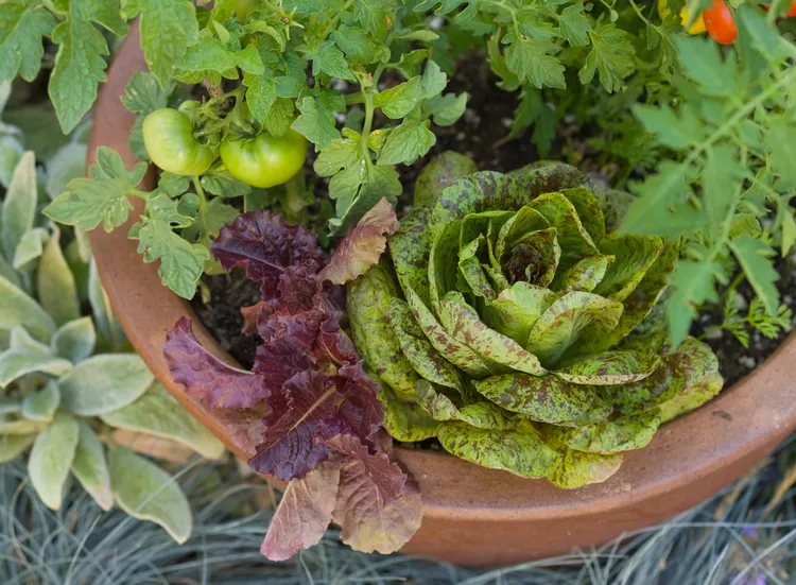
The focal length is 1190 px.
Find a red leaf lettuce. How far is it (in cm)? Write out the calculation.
Position in the image: (307, 388)
Edges: (262, 212), (355, 547)
Span in pixels = √((355 − 262)² + (547 − 212)²) = 348 px
Physical span ≈ 24.4 cm
Distance from the camera = focal length × physical span / span in pixels = 1190 × 24.4 / 348 = 83.4 cm
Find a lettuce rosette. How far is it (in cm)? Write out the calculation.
Position in the image: (525, 323)
Edges: (392, 240), (675, 415)
Span in pixels = √((675 − 392)² + (415 − 240)²) = 333 px
Physical span ≈ 23.3 cm
Distance from the camera = focal length × physical span / span in pixels = 1190 × 23.3 / 333 = 83.3 cm
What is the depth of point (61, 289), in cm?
110.0
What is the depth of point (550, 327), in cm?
78.8
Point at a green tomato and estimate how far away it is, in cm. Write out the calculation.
Position in the image: (264, 157)
Edges: (222, 159), (306, 155)
Span in pixels = √((306 − 222)² + (159 − 155)²) = 84 px
Physical span ≈ 5.9 cm
Distance from the camera = focal length × physical span / span in pixels = 1190 × 5.9 / 84 = 83.6 cm
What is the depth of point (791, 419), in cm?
86.6
